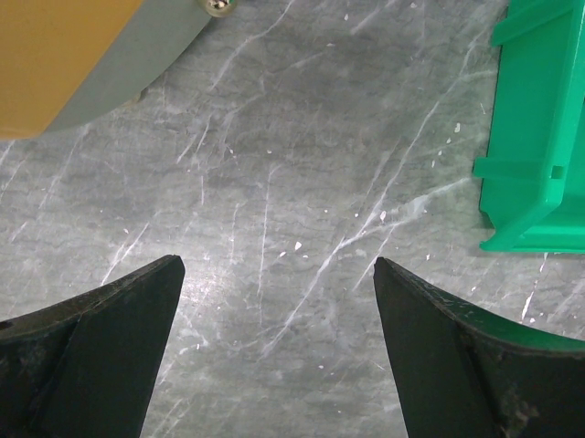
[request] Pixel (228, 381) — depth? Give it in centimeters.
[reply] 28.6
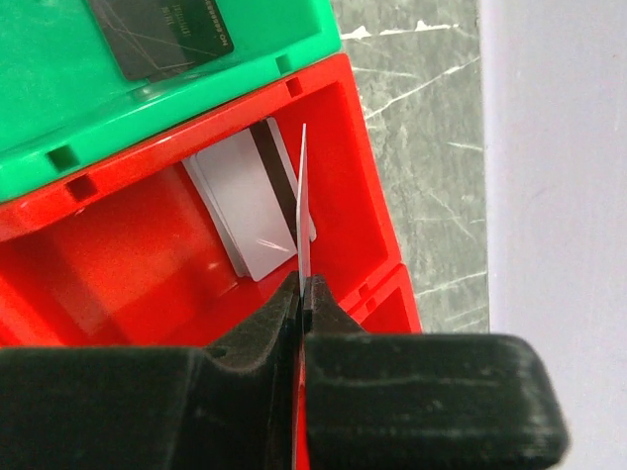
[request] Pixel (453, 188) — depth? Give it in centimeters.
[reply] 39.0
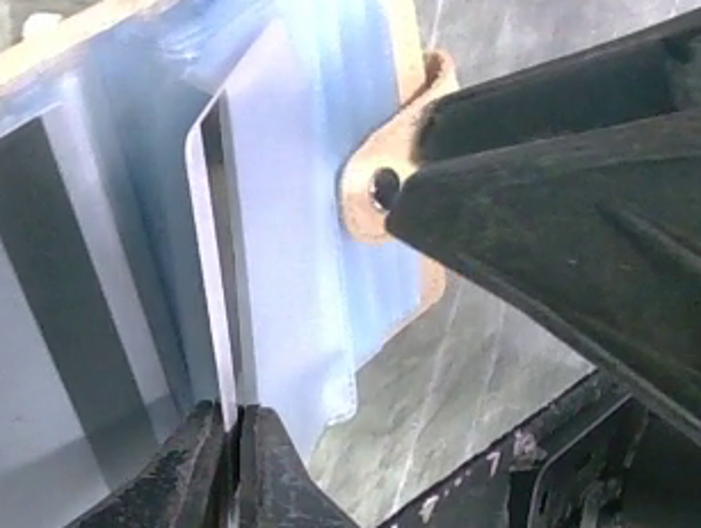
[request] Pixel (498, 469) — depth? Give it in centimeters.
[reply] 30.8
